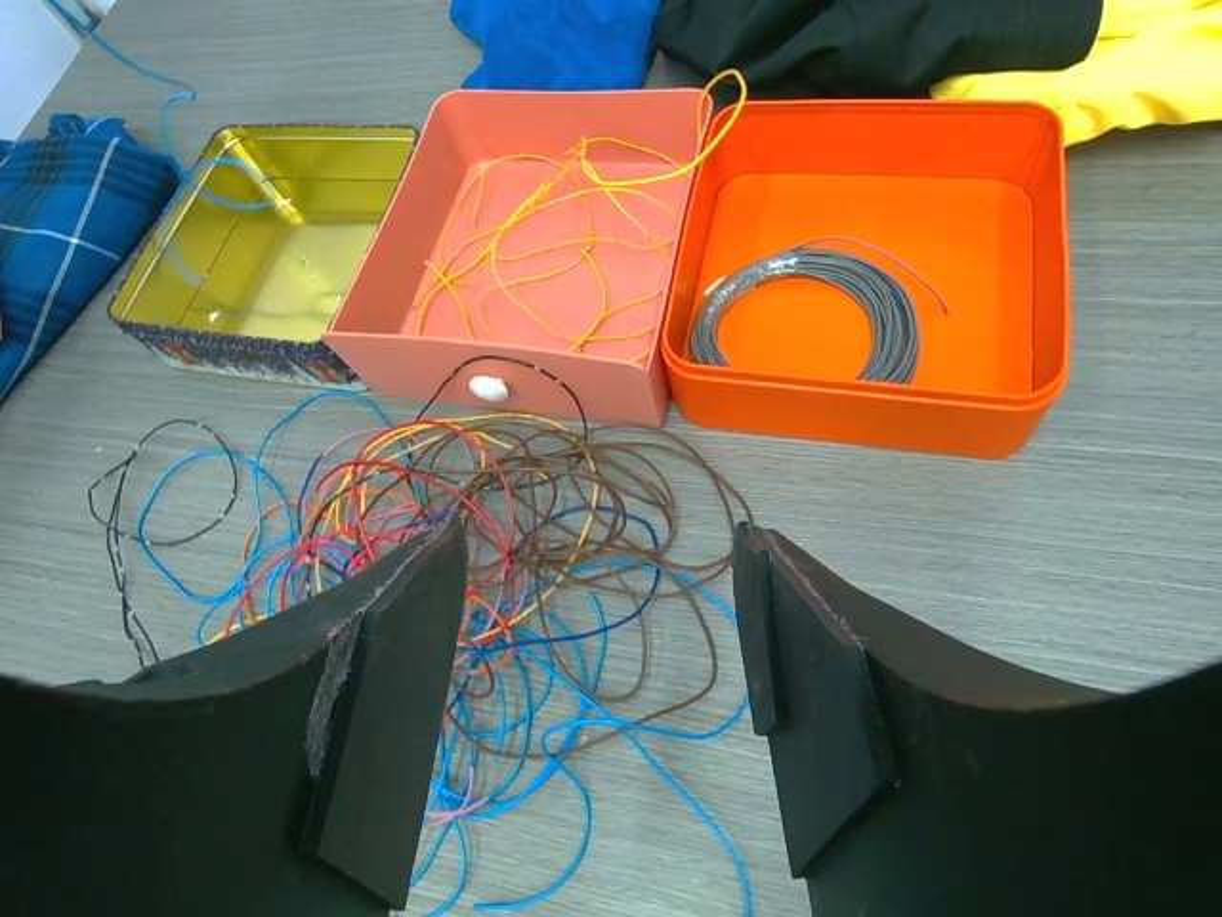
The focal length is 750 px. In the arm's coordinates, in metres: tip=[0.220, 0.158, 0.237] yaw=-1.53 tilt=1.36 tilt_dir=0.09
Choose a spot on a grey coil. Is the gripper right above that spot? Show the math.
Grey coil: at (892, 358)
Spot straight below the gripper: (717, 719)
Offset right in the picture ≈ 0.104 m
Offset up in the picture ≈ 0.175 m
Picture right, in the arm's axes = (cos(yaw), sin(yaw)) = (cos(-1.53), sin(-1.53)) = (0.041, -0.999)
Picture up, in the arm's axes = (-sin(yaw), cos(yaw)) = (0.999, 0.041)
Move = offset right × picture right + offset up × picture up = 0.104 × (0.041, -0.999) + 0.175 × (0.999, 0.041) = (0.179, -0.097) m
New position = tip + move = (0.220, 0.158) + (0.179, -0.097) = (0.399, 0.061) m
Distance to move = √(0.179² + (-0.097)²) = 0.204 m
Lined up (within 0.02 m)? 0.204 ≥ 0.02, so no
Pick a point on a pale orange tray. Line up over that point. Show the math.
Pale orange tray: at (951, 186)
Spot straight below the gripper: (717, 719)
Offset right in the picture ≈ 0.158 m
Offset up in the picture ≈ 0.295 m
Picture right, in the arm's axes = (cos(yaw), sin(yaw)) = (cos(-1.53), sin(-1.53)) = (0.041, -0.999)
Picture up, in the arm's axes = (-sin(yaw), cos(yaw)) = (0.999, 0.041)
Move = offset right × picture right + offset up × picture up = 0.158 × (0.041, -0.999) + 0.295 × (0.999, 0.041) = (0.301, -0.146) m
New position = tip + move = (0.220, 0.158) + (0.301, -0.146) = (0.521, 0.012) m
Distance to move = √(0.301² + (-0.146)²) = 0.335 m
Lined up to begin with (within 0.02 m)? 0.335 ≥ 0.02, so no
